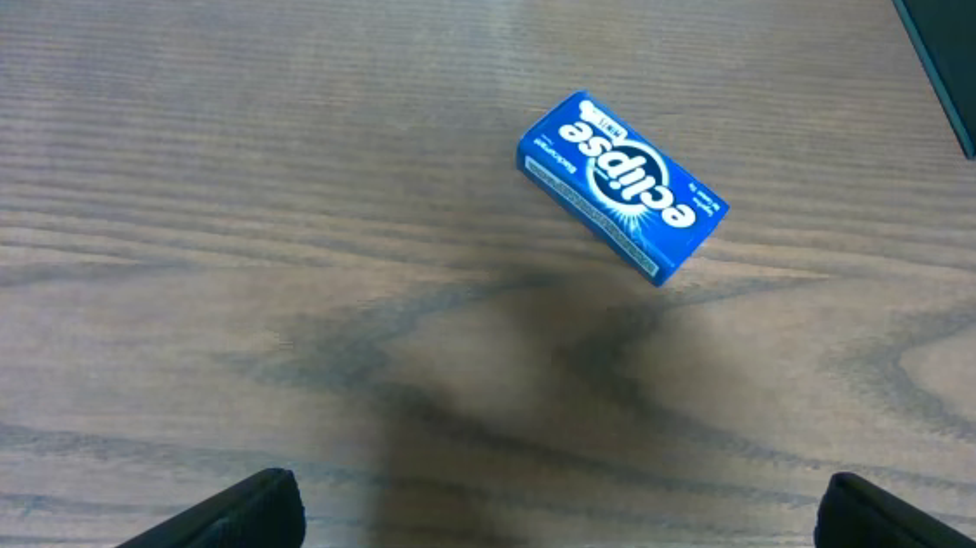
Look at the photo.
**Question:** how much the gripper must go left-right, up-down and front-back for touching the blue Eclipse gum box at x=614, y=181 (meters)?
**Answer:** right: 0.022 metres, up: 0.021 metres and forward: 0.137 metres

